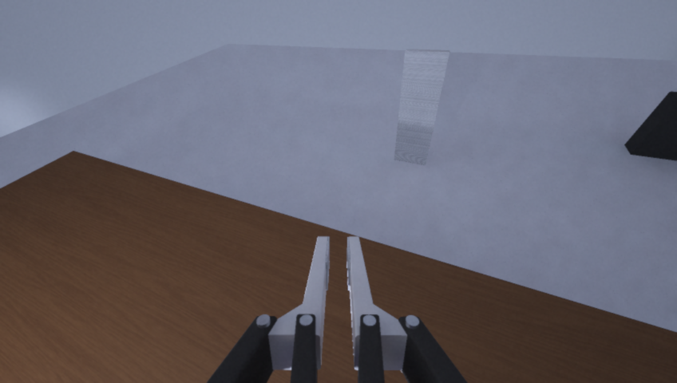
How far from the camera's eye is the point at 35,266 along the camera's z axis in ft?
1.64

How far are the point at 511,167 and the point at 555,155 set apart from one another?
380mm

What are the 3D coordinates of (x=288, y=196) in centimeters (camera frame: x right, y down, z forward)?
(-35.3, 3.7, 176.3)

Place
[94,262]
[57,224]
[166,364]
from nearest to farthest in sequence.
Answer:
[166,364], [94,262], [57,224]

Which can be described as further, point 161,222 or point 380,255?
point 161,222

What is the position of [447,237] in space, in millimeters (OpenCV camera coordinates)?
(623, 263, 1425)

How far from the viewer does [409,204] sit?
5.331 ft

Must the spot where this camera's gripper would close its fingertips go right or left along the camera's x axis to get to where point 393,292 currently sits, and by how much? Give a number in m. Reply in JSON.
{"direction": "right", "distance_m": 0.091}

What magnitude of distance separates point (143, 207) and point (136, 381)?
0.39m

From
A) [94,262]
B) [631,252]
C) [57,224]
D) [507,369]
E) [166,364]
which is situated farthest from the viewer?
[631,252]

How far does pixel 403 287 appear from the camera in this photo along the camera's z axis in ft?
1.36

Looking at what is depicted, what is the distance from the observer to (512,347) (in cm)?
34.3

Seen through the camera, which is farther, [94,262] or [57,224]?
[57,224]

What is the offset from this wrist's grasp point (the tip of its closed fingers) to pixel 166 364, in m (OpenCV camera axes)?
(-0.248, 0.215, 0.211)

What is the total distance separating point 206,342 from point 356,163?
5.587 feet

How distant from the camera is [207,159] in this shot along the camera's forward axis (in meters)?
2.18

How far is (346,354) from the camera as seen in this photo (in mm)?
351

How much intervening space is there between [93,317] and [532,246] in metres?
1.73

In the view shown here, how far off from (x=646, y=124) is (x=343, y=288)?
2.58 metres

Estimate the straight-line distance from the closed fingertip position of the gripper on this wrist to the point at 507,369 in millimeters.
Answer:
346

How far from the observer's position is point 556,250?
131.9 centimetres

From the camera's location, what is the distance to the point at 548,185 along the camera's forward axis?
5.431 feet

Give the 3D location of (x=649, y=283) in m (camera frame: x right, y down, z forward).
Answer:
(1.452, 0.430, 1.163)

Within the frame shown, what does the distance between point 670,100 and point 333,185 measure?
2.23m

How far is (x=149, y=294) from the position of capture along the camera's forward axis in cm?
43.8
